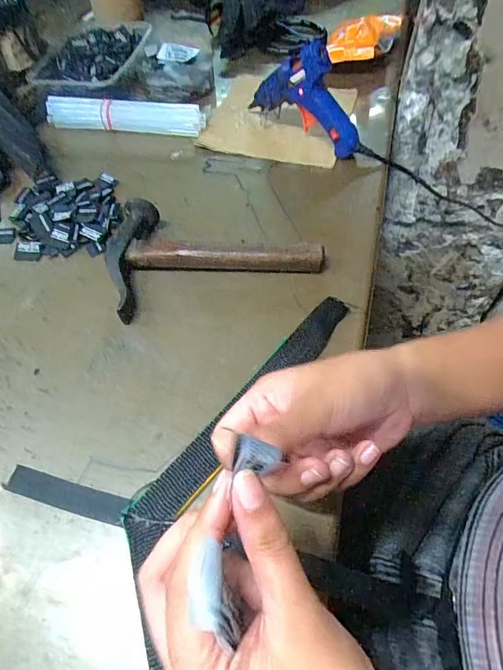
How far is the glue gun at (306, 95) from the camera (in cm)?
43.3
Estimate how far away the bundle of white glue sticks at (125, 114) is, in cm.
49.4
